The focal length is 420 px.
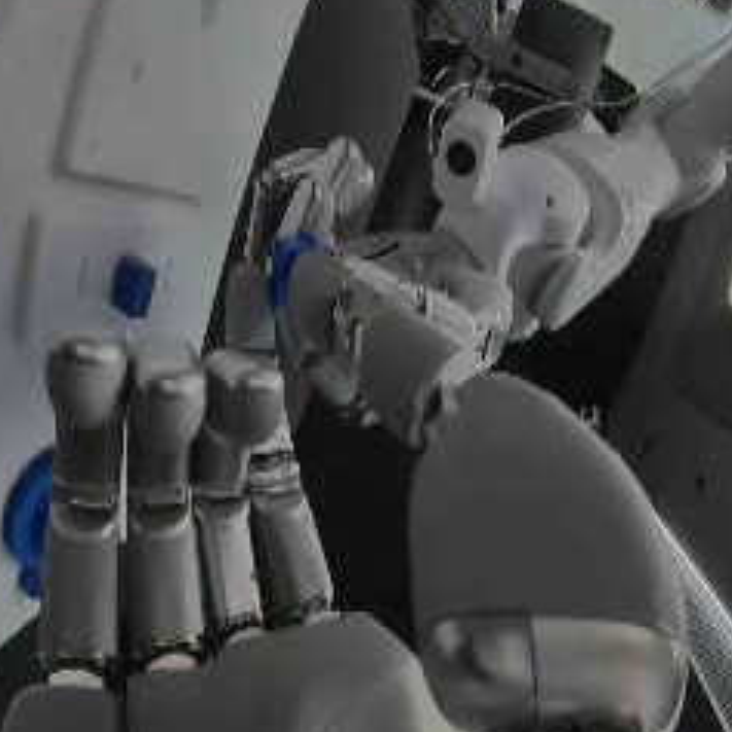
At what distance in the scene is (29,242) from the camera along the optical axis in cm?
13.5

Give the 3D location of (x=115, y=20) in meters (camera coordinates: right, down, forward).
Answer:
(-0.096, -0.111, 0.124)

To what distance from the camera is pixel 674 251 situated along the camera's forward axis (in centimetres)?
293.1

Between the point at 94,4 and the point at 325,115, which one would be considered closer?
the point at 94,4

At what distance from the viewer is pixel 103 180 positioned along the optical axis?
16.2 cm

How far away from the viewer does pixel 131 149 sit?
6.55 inches

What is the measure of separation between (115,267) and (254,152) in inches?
5.33

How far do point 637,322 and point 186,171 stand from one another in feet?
13.030

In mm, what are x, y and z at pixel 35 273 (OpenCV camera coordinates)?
(-136, -32, 137)

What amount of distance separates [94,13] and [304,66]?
205 mm

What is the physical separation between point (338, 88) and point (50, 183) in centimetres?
30.9

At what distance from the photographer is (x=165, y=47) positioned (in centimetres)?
15.6

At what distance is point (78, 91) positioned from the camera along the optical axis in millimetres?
128

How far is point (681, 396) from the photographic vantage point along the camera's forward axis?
8.421ft

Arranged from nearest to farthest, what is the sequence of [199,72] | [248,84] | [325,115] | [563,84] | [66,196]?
[66,196]
[199,72]
[248,84]
[325,115]
[563,84]

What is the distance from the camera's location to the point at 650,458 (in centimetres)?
283.2

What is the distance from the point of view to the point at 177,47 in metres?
0.164

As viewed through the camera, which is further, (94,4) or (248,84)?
(248,84)

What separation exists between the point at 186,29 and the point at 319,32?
16.7 centimetres

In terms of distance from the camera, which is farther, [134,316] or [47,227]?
[134,316]

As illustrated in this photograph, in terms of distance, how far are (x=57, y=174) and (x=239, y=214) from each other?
168 mm

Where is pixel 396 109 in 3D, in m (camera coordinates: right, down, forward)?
(0.051, -0.320, 0.603)

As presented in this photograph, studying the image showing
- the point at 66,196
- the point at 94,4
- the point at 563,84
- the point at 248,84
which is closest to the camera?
the point at 94,4
